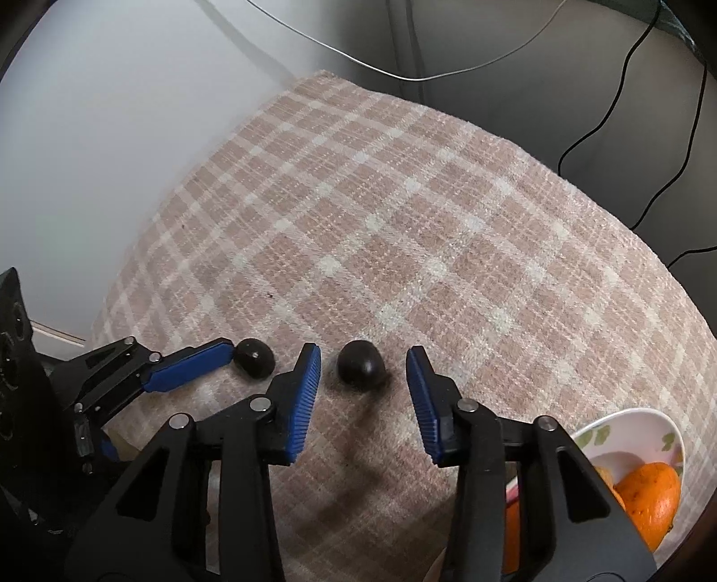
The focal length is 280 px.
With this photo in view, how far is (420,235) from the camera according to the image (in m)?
0.16

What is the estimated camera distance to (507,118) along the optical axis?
0.898ft

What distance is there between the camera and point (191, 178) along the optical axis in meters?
0.23

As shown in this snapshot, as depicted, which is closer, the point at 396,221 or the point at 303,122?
the point at 396,221

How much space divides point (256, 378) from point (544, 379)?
0.518 ft

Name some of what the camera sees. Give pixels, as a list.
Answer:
- orange fruit (649, 497)
- white floral bowl (636, 425)

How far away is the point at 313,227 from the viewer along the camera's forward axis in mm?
175

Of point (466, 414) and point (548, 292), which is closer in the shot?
point (466, 414)

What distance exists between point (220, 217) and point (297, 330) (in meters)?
0.12

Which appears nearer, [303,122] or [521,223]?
[521,223]

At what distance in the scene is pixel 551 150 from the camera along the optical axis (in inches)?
10.06

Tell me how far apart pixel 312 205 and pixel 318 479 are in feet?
0.56

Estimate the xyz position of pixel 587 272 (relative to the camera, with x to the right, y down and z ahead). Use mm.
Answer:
(141, -6, 129)

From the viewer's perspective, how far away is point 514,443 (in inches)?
2.37

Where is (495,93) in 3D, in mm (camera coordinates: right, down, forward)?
(170, -238, 256)

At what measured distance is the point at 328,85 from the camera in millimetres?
237

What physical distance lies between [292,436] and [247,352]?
0.08m

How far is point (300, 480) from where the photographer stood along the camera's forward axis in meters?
0.12
